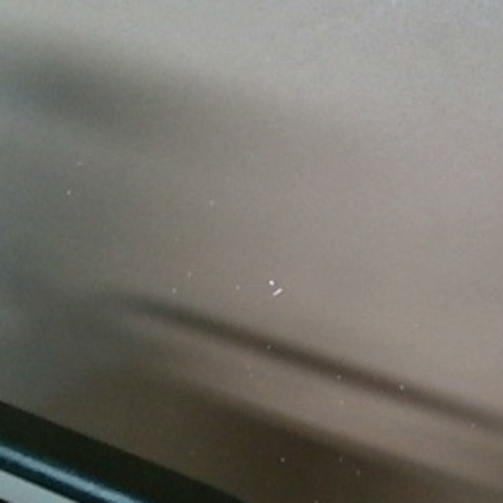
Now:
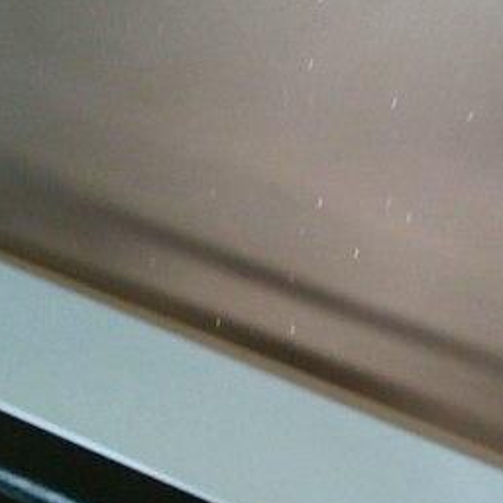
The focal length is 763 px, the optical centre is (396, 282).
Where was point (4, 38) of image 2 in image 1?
[22, 331]
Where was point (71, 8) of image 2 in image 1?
[76, 309]
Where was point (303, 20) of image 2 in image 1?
[261, 318]
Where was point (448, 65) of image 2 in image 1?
[380, 353]
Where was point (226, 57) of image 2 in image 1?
[201, 347]
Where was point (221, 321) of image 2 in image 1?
out of view
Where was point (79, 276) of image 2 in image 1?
out of view
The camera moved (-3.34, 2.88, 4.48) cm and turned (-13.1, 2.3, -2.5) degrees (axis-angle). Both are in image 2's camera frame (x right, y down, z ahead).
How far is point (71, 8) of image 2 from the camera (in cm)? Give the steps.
Same point in image 1: (76, 309)
Lens distortion: small
Without the rotation = (76, 309) rotated by (13.1, -2.3, 2.5) degrees = (35, 116)
Parallax in y = 116 - 8 = 108 px
Pixels from centre = 116 - 282 = -166 px
Depth = (focal length × move down - pixels from centre × move ahead) / parallax = (763 × 2.88 - (-166) × 4.48) / 108 = (2197.44 - (-743.68)) / 108 = 2941.12 / 108 = 27.2 cm
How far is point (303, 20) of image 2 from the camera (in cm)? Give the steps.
Same point in image 1: (261, 318)
Lens distortion: small
Without the rotation = (261, 318) rotated by (13.1, -2.3, 2.5) degrees = (229, 135)
Parallax in y = 135 - 20 = 115 px
Pixels from centre = 135 - 282 = -147 px
Depth = (focal length × move down - pixels from centre × move ahead) / parallax = (763 × 2.88 - (-147) × 4.48) / 115 = (2197.44 - (-658.56)) / 115 = 2856 / 115 = 24.8 cm
